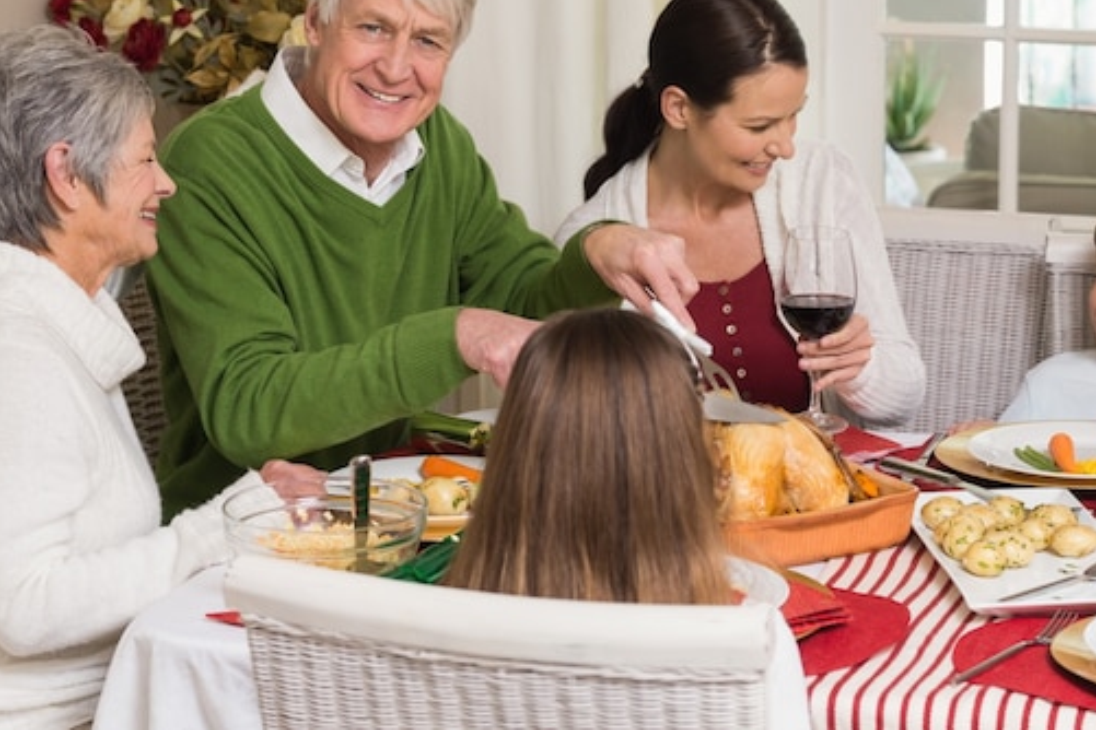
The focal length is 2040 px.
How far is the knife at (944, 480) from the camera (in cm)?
220.1
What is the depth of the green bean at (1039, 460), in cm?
226.6
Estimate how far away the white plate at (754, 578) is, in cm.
170.7
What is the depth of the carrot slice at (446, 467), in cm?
218.2
